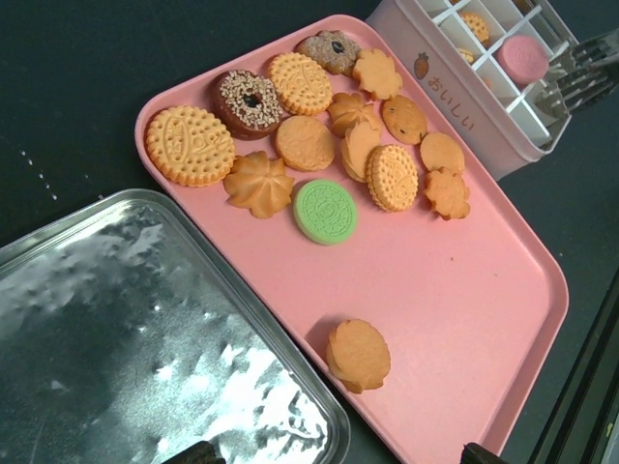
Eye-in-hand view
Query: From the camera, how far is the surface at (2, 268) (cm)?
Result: 19.1
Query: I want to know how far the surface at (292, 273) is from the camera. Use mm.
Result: 252
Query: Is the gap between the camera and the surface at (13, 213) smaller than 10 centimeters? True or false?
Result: false
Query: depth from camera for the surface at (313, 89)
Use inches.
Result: 11.3
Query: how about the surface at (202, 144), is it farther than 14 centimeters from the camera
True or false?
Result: true
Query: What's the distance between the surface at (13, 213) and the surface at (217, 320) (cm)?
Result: 10.6
